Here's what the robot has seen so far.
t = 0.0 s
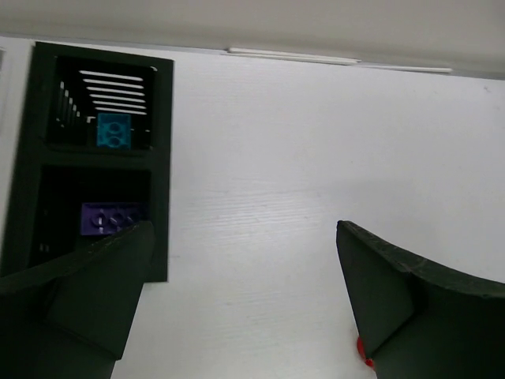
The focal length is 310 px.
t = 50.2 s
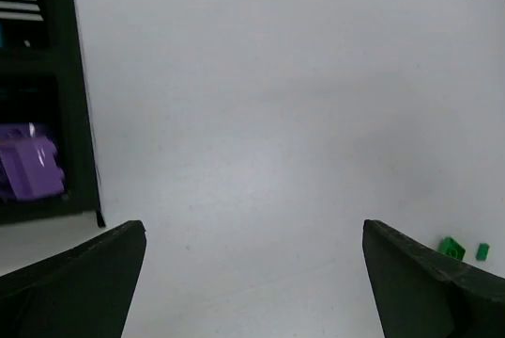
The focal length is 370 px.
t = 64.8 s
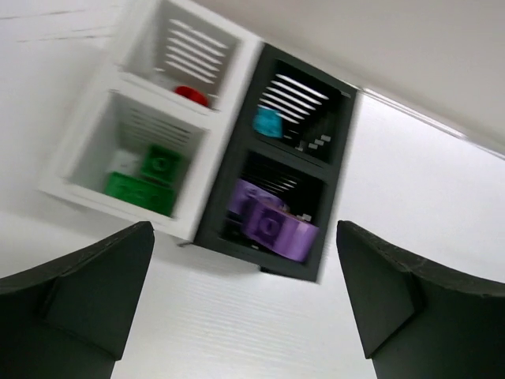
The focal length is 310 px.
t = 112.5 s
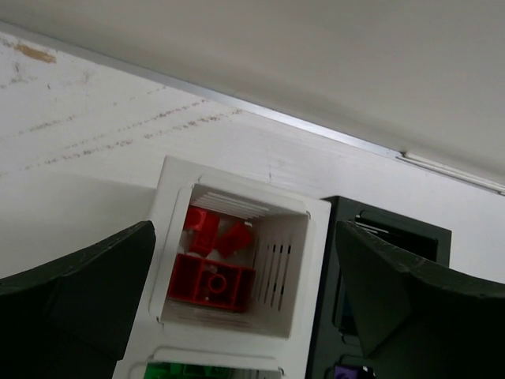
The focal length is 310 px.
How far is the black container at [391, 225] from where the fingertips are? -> 0.122 m.
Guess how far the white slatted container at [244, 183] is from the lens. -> 0.183 m.
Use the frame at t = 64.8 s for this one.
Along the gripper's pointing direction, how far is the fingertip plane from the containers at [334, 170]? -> 0.107 m.
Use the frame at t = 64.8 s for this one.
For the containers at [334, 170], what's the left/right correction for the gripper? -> 0.077 m right.
